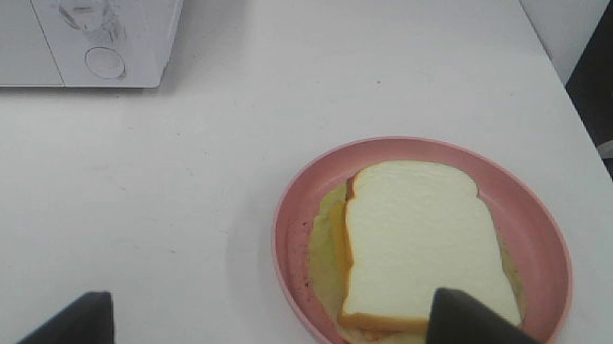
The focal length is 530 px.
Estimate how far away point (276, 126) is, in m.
0.508
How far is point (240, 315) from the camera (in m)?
0.380
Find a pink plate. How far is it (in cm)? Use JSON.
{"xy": [531, 234], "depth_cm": 41.0}
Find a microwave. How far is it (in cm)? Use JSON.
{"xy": [72, 20], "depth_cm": 44.8}
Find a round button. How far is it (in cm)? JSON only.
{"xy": [105, 63], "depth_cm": 50.0}
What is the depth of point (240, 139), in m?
0.498
